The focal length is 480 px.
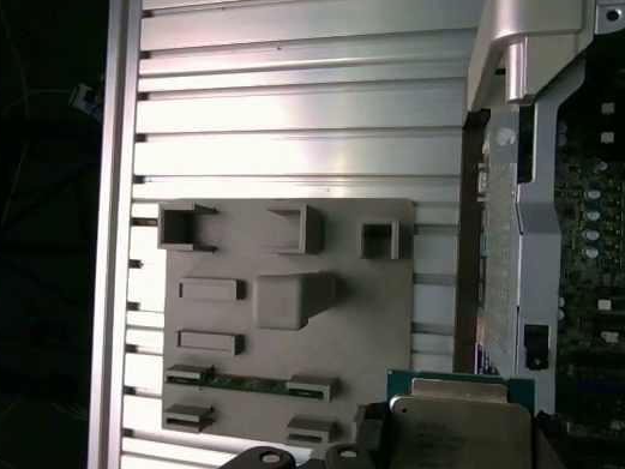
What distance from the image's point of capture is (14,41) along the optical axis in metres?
1.429

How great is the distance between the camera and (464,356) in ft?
1.146

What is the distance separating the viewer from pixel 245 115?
1.379ft

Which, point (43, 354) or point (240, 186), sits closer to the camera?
point (240, 186)

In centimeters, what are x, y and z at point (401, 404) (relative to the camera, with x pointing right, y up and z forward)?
(2.9, -5.6, 15.4)

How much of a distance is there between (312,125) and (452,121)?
0.114 m

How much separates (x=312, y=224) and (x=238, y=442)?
0.200 metres

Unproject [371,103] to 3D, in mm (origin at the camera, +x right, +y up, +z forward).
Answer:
(48, 107, 394)

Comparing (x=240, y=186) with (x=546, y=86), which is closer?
(x=546, y=86)

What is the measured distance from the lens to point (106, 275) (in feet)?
1.447

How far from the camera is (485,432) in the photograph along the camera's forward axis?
0.473 feet

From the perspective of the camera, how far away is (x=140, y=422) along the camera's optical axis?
0.427 meters

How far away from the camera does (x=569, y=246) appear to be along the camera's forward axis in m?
0.337

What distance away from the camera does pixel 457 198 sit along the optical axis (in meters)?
0.372

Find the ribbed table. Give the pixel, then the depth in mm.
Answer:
[286, 109], 412 mm

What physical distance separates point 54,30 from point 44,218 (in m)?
0.553

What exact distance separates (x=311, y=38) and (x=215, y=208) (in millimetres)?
167

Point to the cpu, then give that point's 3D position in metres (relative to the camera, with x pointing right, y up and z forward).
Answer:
(458, 449), at (0.045, -0.066, 0.144)

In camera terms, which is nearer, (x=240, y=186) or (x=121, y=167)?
(x=240, y=186)

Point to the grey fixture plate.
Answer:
[286,336]
